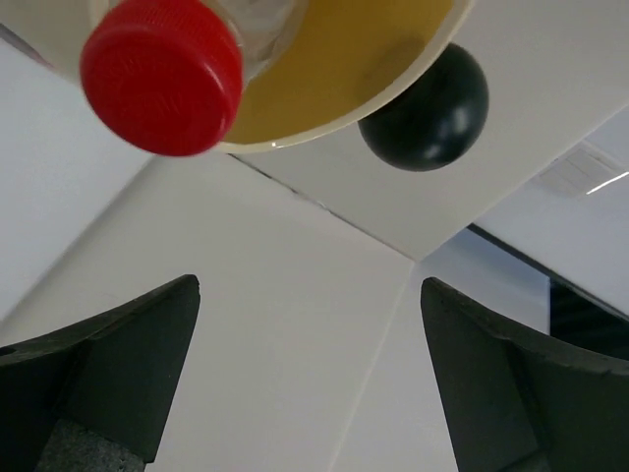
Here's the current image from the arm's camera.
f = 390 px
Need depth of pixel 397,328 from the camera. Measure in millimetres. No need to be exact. 727
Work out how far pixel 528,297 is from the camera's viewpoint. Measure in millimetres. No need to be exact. 823
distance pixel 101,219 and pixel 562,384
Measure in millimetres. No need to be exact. 742
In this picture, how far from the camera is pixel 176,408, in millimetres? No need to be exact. 594
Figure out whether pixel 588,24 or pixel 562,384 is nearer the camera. pixel 562,384
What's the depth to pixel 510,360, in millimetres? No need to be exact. 77
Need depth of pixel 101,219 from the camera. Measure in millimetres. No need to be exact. 667
